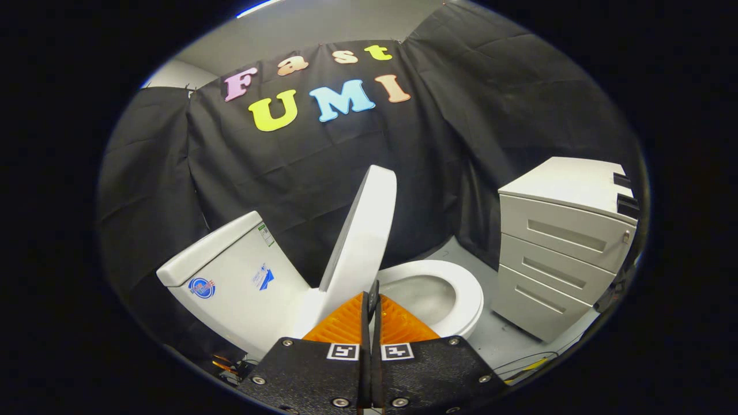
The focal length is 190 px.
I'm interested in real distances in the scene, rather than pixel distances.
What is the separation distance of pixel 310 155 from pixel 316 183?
0.633ft

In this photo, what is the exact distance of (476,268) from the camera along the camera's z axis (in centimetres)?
93.8

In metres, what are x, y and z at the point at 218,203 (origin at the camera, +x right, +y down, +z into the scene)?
(-0.918, -0.078, 0.820)

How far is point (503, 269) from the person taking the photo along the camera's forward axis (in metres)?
0.443

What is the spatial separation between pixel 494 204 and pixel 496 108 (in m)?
0.633

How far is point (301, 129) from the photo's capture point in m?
0.943

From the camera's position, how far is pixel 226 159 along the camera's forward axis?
0.827 meters

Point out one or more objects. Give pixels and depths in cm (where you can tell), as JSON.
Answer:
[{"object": "lid", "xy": [362, 230]}, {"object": "seat", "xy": [462, 288], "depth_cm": 35.4}, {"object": "tank", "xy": [230, 271], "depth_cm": 25.6}]

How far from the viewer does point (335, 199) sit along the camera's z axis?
41.21 inches

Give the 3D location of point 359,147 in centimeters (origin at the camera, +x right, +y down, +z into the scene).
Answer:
(-9.1, -45.1, 102.5)

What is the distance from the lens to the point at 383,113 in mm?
1017

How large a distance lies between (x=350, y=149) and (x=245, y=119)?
29.72 inches

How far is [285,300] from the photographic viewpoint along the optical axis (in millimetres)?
372

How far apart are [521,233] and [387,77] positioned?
4.362 ft

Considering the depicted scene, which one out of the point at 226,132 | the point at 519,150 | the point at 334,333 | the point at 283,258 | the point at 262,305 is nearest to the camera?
the point at 334,333

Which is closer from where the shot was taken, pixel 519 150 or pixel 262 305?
pixel 262 305

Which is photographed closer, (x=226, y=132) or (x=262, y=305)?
(x=262, y=305)

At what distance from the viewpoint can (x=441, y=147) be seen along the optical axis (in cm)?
109.6
